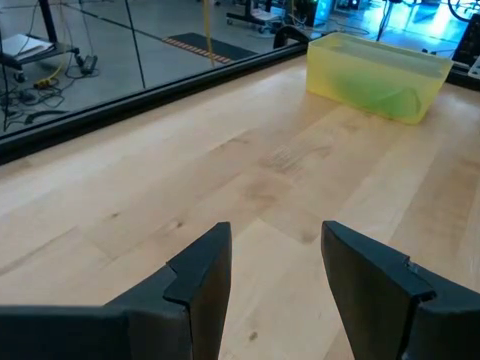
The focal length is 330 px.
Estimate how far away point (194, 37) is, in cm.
355.4
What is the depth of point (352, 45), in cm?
53.9
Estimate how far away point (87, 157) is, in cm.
30.8
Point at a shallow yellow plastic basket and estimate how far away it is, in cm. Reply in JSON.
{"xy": [378, 76], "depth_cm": 42.2}
